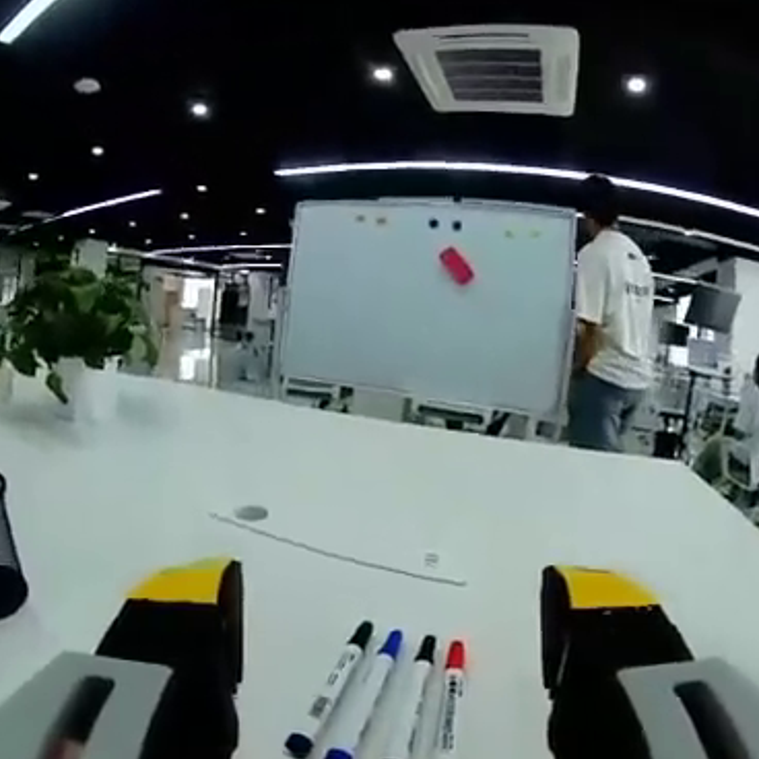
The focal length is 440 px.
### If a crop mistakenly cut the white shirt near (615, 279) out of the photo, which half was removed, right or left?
right

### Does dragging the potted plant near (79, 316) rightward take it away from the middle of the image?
no

